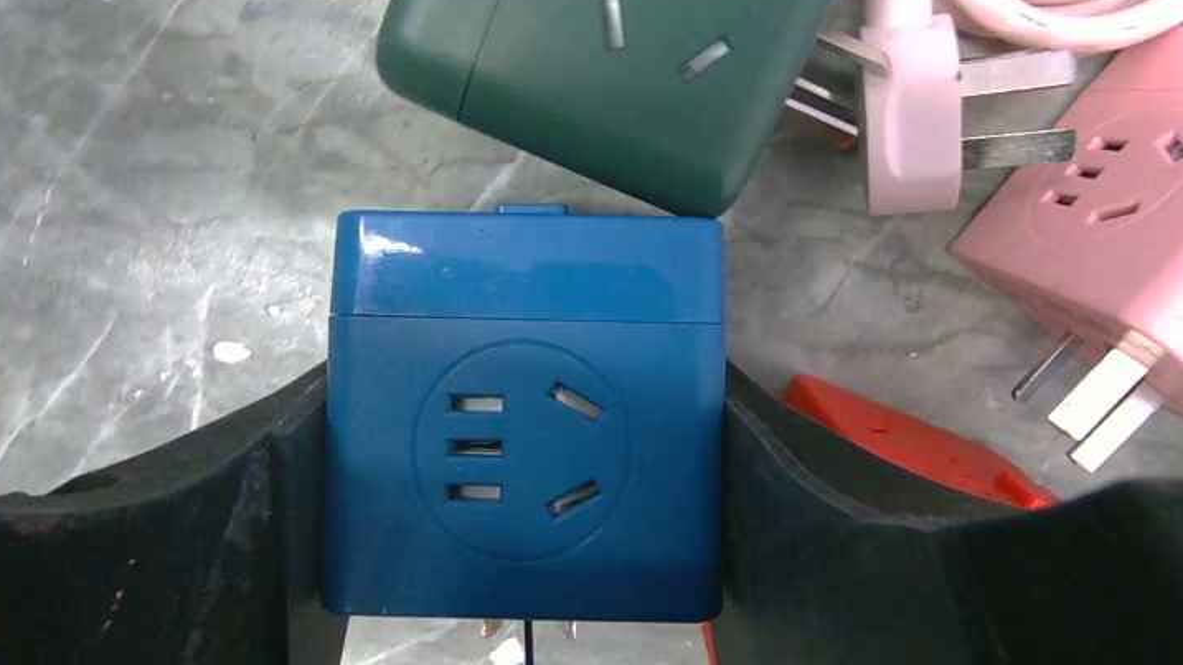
the blue cube depth (from camera)	10.5 cm
the blue cube width across	5.8 cm
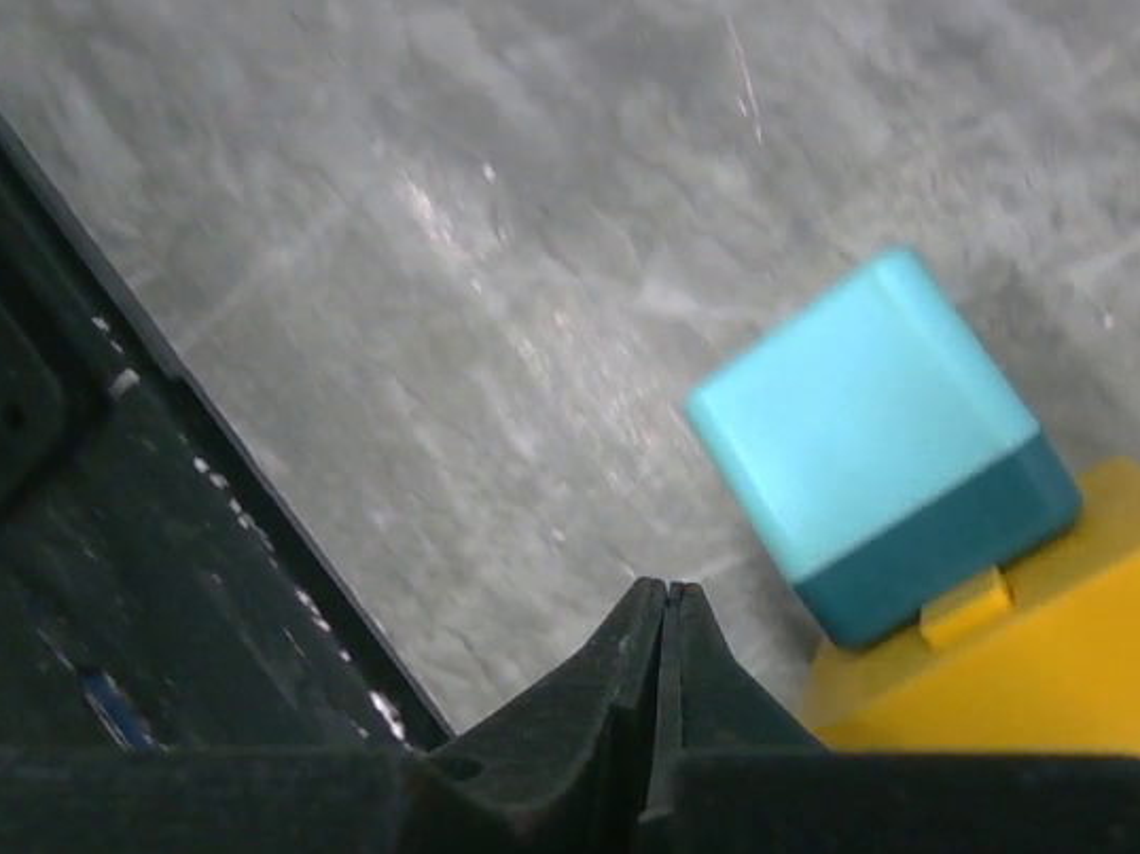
the blue cube depth (from camera)	12.4 cm
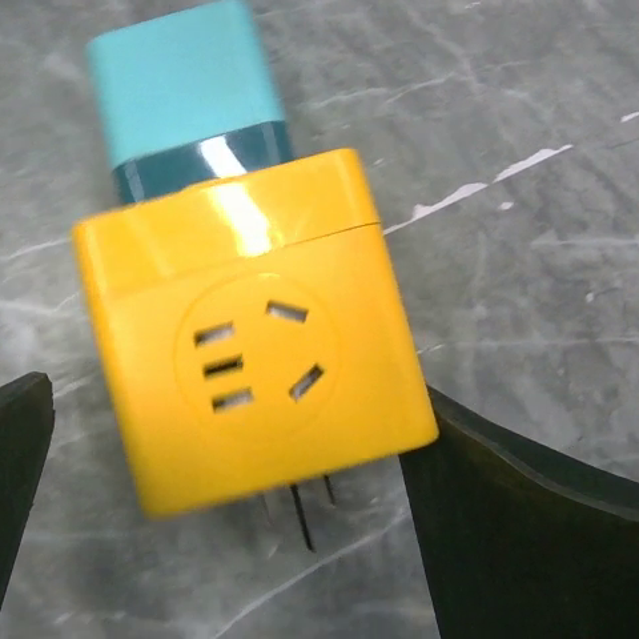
the yellow cube socket depth (from camera)	10.1 cm
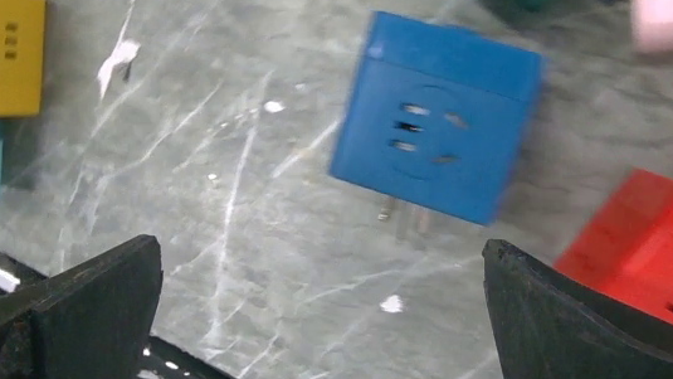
the blue cube near (x=447, y=84) depth (from camera)	17.7 cm
